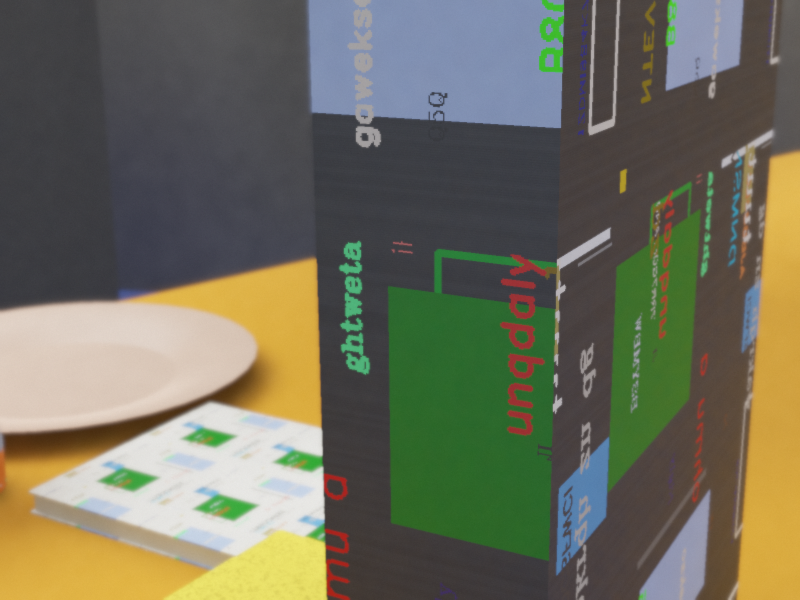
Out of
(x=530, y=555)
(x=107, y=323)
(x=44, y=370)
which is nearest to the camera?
(x=530, y=555)

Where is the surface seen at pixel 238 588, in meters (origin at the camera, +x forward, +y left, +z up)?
(0.443, 0.059, -0.106)

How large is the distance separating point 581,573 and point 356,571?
2.20 inches

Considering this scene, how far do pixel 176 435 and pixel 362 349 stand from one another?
1.295 ft

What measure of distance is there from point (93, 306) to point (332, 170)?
640mm

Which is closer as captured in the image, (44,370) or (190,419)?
(190,419)

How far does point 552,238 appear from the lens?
0.255m

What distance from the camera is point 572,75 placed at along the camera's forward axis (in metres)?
0.250

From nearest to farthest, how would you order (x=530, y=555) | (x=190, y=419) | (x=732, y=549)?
(x=530, y=555)
(x=732, y=549)
(x=190, y=419)

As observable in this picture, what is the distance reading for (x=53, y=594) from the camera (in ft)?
1.706

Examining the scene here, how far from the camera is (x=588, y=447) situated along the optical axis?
0.291 metres

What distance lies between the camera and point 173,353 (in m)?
0.812

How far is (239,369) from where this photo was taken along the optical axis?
0.745m

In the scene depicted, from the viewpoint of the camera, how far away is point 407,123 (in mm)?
265

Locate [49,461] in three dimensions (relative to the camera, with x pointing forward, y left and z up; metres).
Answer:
(0.656, 0.190, -0.088)

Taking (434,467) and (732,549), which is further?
(732,549)

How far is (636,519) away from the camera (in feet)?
1.105

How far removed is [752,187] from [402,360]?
0.187 m

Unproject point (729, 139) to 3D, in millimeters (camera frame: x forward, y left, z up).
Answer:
(377, -103, 50)

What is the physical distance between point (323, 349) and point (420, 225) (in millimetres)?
42

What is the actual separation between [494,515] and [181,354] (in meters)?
0.554

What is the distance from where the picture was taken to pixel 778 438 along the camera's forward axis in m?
0.676
